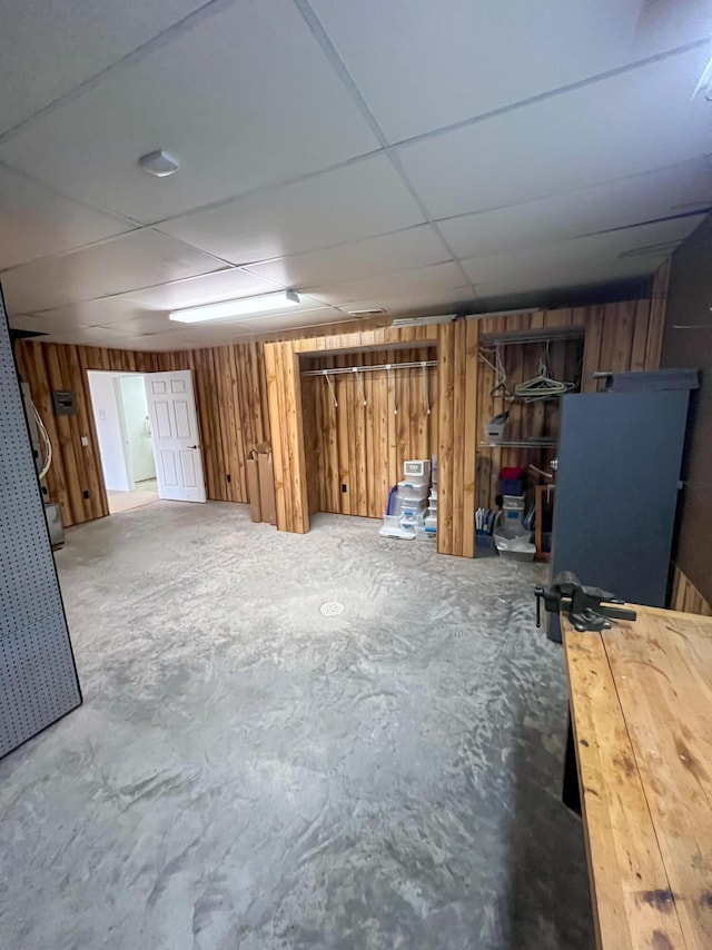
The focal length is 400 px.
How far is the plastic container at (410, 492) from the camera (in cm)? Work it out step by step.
Opposite edges: (398, 492), (427, 492)
True size ≈ 33.9 cm
Size in pixels = 427 - 398 = 29 px
Distance from the camera = focal length * true size / size in pixels = 400 * 33.9 / 29 = 467.6 cm
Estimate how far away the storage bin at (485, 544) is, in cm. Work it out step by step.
Opposite edges: (483, 529), (483, 557)
True size ≈ 29.5 cm
Size in pixels = 557 - 529 = 28 px
Distance from the camera = focal length * true size / size in pixels = 400 * 29.5 / 28 = 421.4 cm
